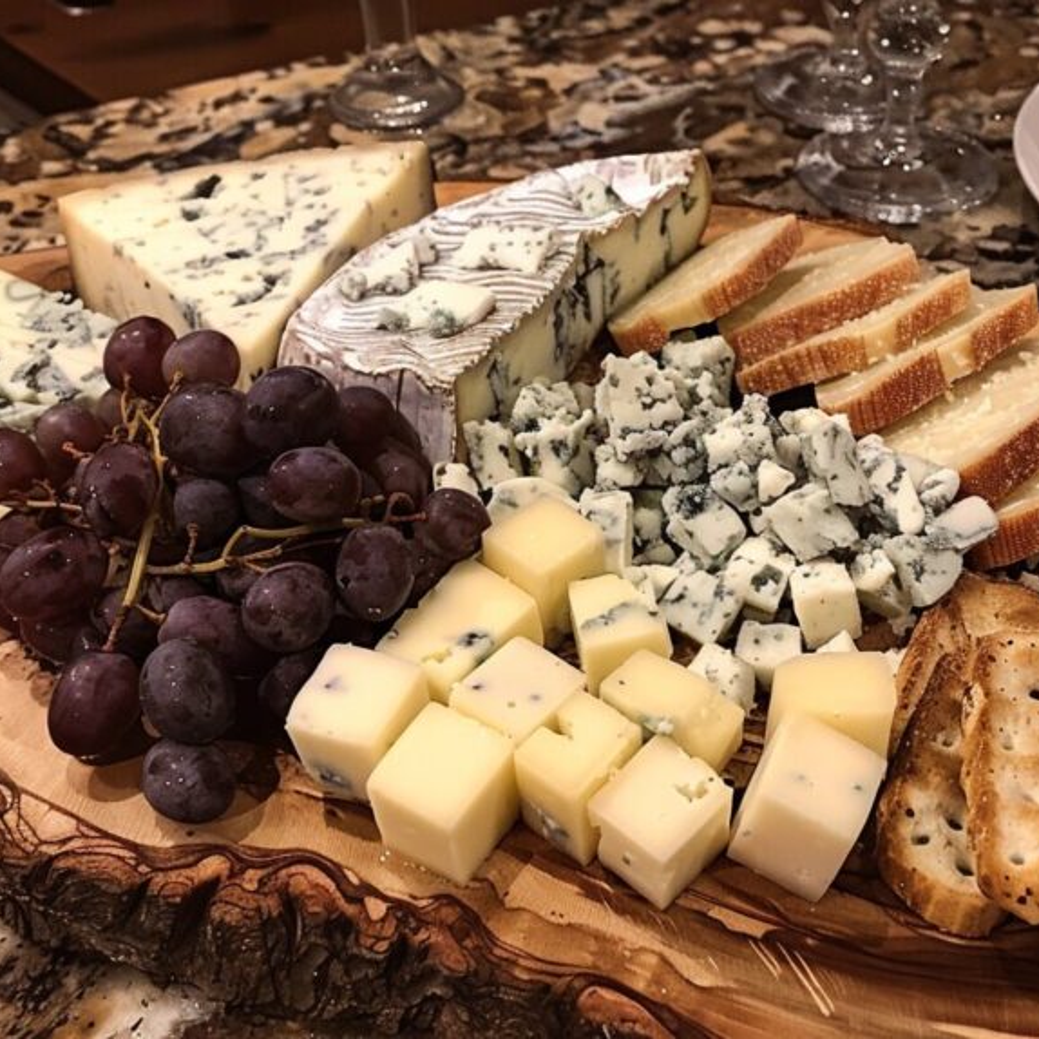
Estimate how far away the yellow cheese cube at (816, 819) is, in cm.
28.1
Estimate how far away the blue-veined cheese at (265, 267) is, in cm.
42.9
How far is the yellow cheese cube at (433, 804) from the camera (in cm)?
28.2
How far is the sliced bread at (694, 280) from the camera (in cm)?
42.1
